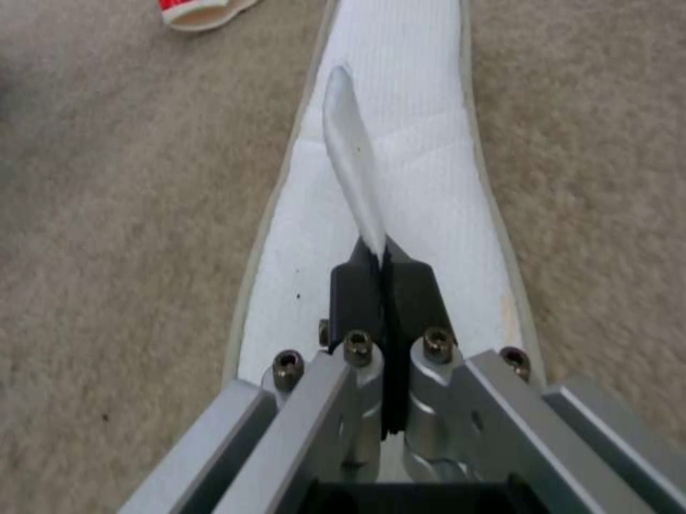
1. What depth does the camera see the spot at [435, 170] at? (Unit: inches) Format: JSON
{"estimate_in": 6.8}
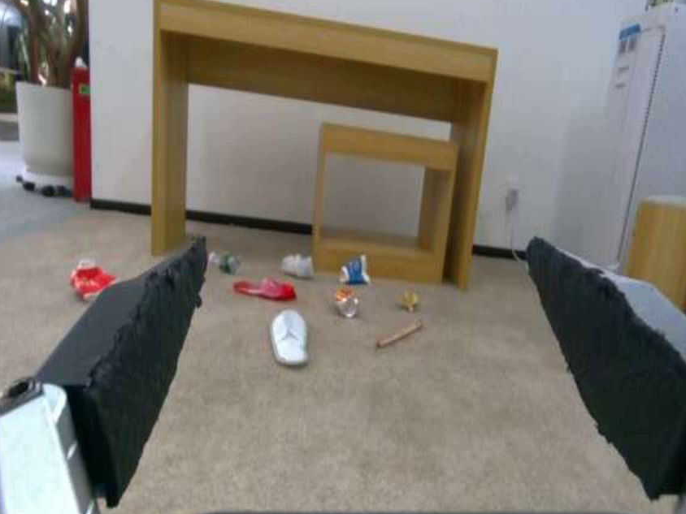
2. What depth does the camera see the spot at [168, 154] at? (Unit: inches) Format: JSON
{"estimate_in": 64.6}
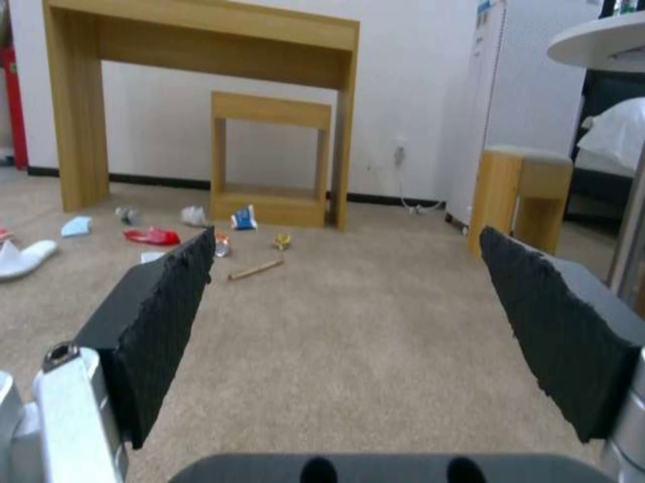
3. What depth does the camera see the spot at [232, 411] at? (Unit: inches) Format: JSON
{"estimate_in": 25.1}
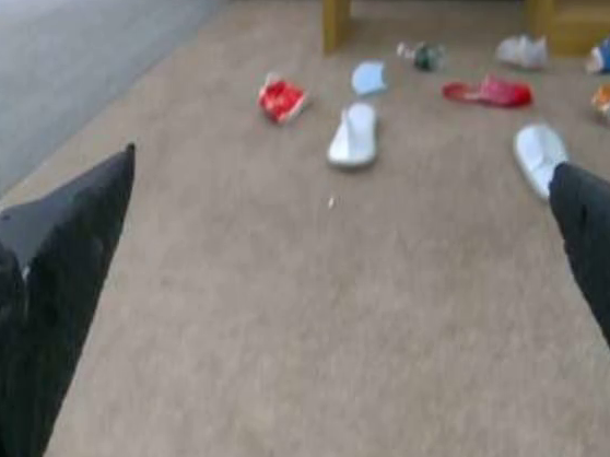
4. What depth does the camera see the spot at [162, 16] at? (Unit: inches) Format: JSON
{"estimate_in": 85.9}
